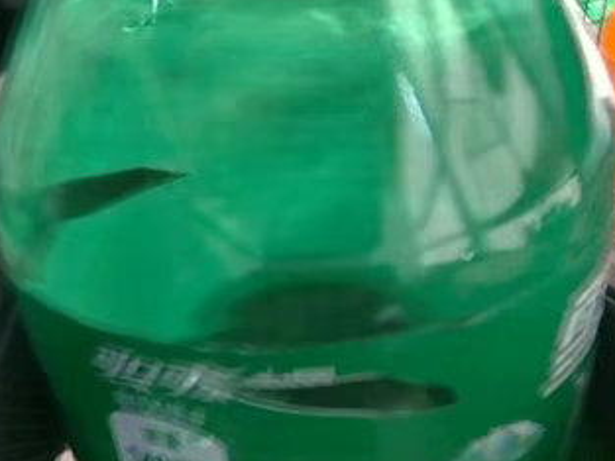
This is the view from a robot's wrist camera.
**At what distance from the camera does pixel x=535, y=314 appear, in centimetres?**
Its depth is about 6 cm.

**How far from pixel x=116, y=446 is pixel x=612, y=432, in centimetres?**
I get 5 cm.

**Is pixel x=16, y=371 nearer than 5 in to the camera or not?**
yes

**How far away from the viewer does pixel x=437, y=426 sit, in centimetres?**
6 cm.

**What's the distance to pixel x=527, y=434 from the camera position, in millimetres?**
That's 66 mm.

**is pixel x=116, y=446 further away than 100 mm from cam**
no

